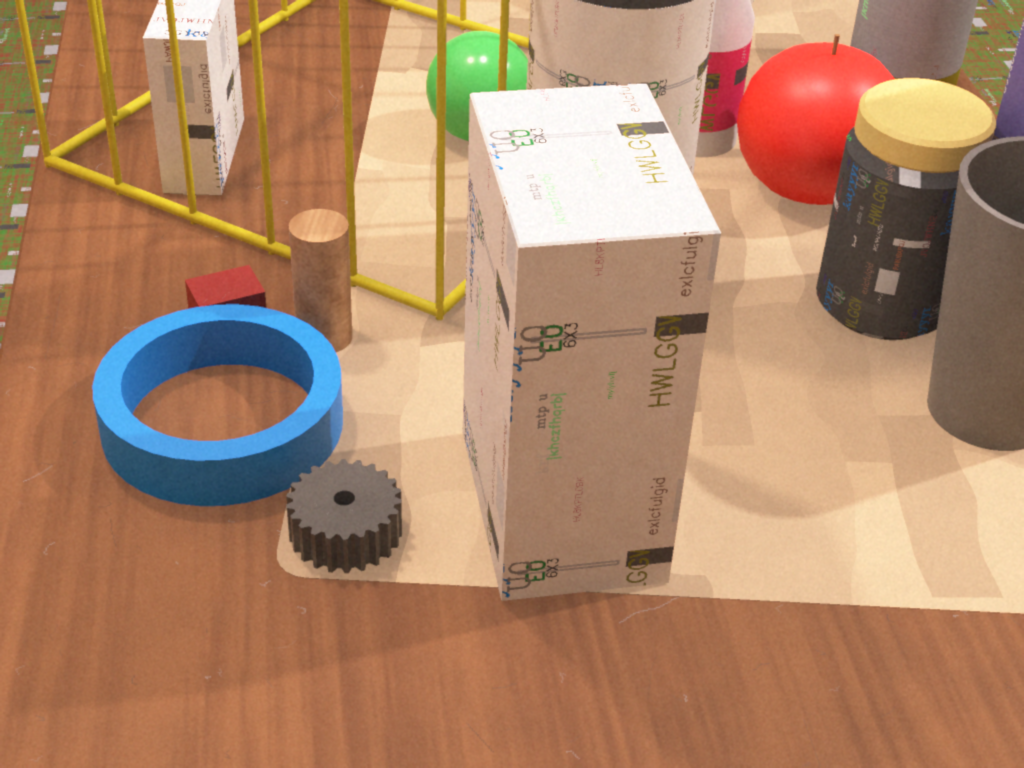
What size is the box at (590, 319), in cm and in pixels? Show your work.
Real span ≈ 18.1 cm
Edge pixels: (585, 591), (596, 86)
Apparent span = sqrt((596 - 585)^2 + (591 - 86)^2) = 505 px
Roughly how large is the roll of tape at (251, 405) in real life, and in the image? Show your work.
Real span ≈ 9.6 cm
Edge pixels: (94, 405), (342, 405)
Apparent span = 342 - 94 = 248 px
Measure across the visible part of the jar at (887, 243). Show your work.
Real span ≈ 11.3 cm
Edge pixels: (861, 334), (936, 81)
Apparent span = sqrt((936 - 861)^2 + (334 - 81)^2) = 264 px
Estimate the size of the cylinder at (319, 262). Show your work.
Real span ≈ 5.3 cm
Edge pixels: (318, 209), (322, 334)
Apparent span = sqrt((322 - 318)^2 + (334 - 209)^2) = 125 px
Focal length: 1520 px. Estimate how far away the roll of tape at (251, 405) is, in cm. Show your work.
Distance = focal length * real span / apparent span = 1520 * 9.6 / 248 = 58.8 cm
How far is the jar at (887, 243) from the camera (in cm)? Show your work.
Distance = focal length * real span / apparent span = 1520 * 11.3 / 264 = 65.1 cm
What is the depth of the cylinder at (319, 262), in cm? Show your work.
Distance = focal length * real span / apparent span = 1520 * 5.3 / 125 = 64.4 cm
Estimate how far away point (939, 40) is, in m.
0.827
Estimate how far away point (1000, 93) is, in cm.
238.4
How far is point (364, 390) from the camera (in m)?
0.643
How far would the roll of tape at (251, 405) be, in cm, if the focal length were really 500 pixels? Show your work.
Distance = focal length * real span / apparent span = 500 * 9.6 / 248 = 19.4 cm
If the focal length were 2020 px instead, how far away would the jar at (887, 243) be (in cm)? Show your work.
Distance = focal length * real span / apparent span = 2020 * 11.3 / 264 = 86.5 cm
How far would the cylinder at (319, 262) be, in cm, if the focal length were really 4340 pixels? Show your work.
Distance = focal length * real span / apparent span = 4340 * 5.3 / 125 = 184.0 cm
